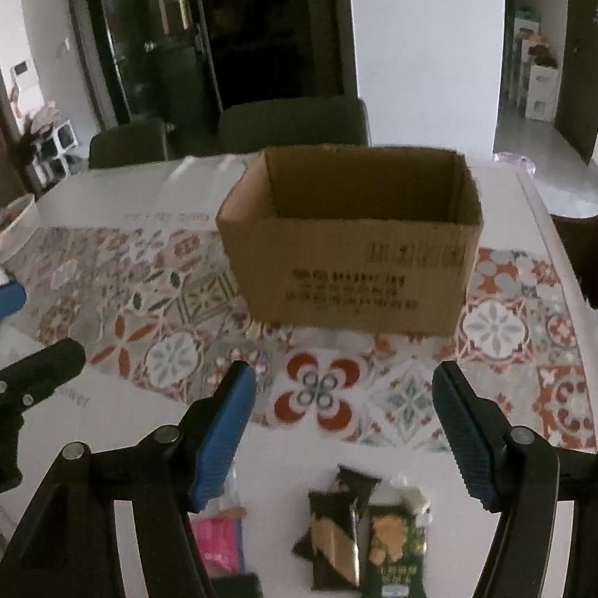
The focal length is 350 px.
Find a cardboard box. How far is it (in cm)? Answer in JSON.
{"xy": [346, 238], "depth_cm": 27.6}
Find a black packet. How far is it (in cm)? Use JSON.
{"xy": [396, 558], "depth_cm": 19.4}
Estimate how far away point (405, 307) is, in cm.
32.9
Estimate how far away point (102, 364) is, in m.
0.354
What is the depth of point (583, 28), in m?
1.812
